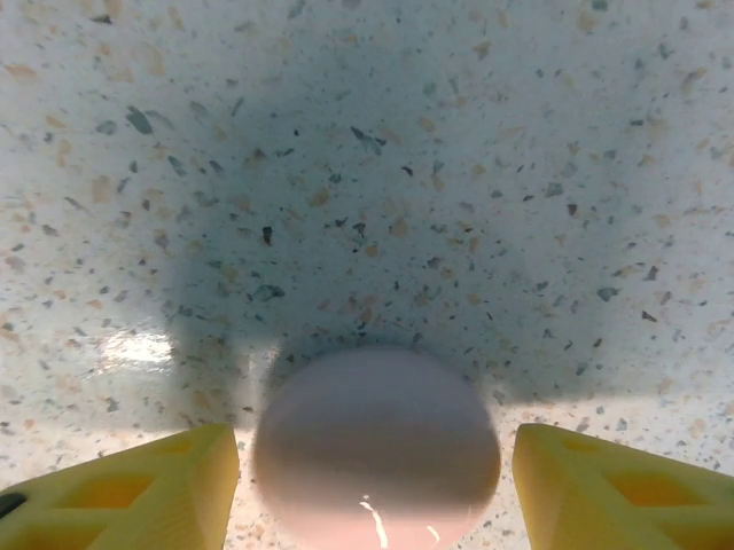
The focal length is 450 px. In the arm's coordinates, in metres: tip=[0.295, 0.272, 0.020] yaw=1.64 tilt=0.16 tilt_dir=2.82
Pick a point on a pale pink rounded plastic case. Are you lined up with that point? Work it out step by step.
Pale pink rounded plastic case: pixel (376, 441)
Going straight down, the gripper lands at: (375, 446)
Offset right in the image ≈ -0.001 m
Offset up in the image ≈ 0.007 m
Image right, in the arm's axes = (cos(yaw), sin(yaw)) = (cos(1.64), sin(1.64)) = (-0.069, 0.998)
Image up, in the arm's axes = (-sin(yaw), cos(yaw)) = (-0.998, -0.069)
Move = offset right * image right + offset up * image up = -0.001 * (-0.069, 0.998) + 0.007 * (-0.998, -0.069) = (-0.007, -0.001) m
Goal = tip + move = (0.295, 0.272) + (-0.007, -0.001) = (0.288, 0.271) m
Distance to move = sqrt((-0.007)^2 + (-0.001)^2) = 0.007 m
Lined up (within 0.02 m)? 0.007 < 0.02, so yes
